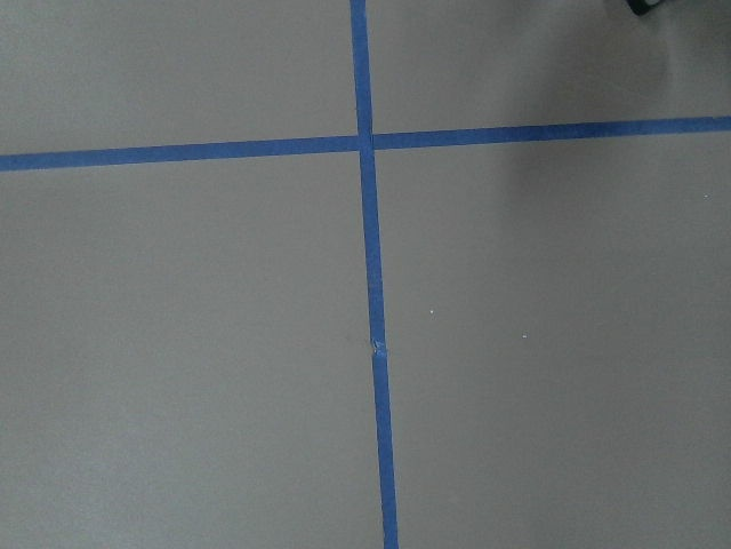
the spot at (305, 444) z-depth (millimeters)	368
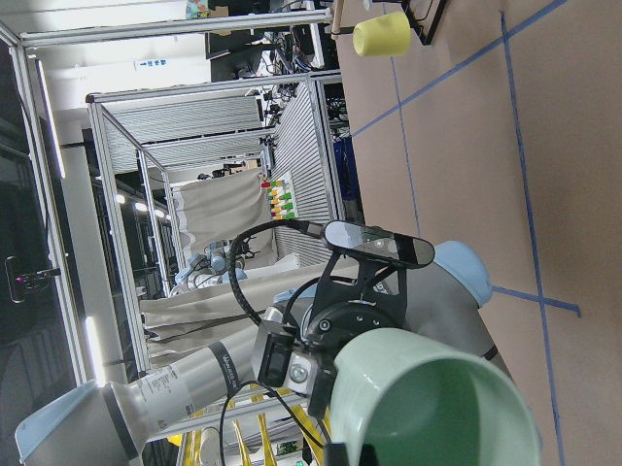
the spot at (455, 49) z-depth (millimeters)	801
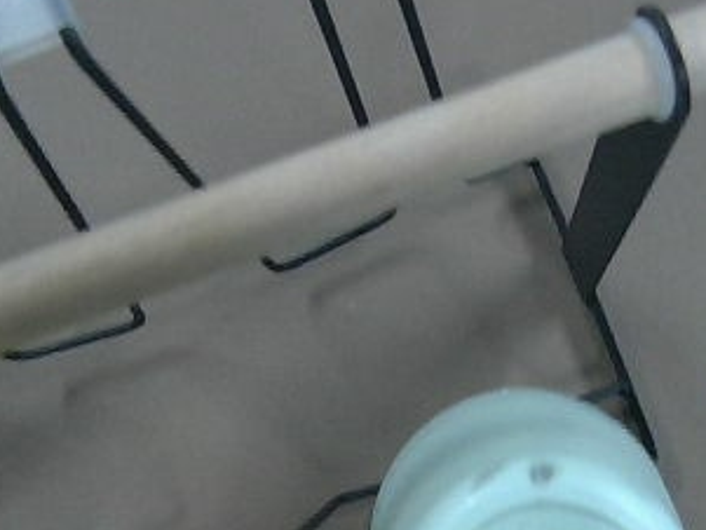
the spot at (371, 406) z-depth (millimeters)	346
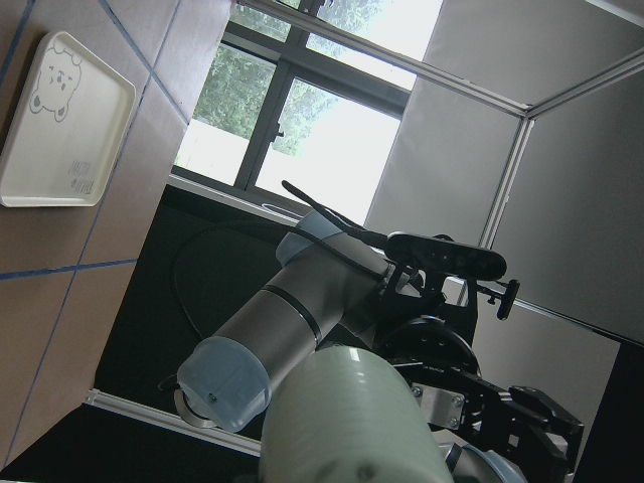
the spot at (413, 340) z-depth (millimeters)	393
